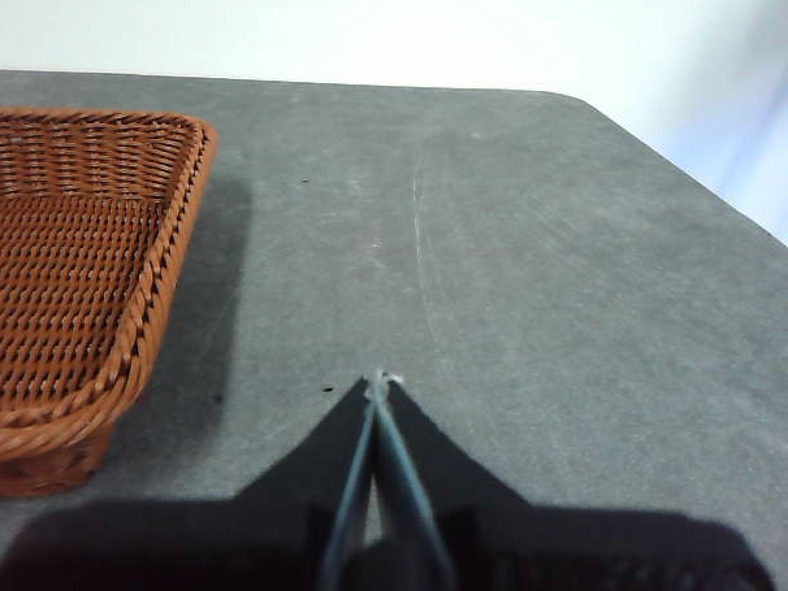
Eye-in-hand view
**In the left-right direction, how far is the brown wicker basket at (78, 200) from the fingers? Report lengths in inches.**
7.9in to the left

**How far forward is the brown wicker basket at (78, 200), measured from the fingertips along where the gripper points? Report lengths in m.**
0.269m

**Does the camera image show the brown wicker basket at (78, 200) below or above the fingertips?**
above

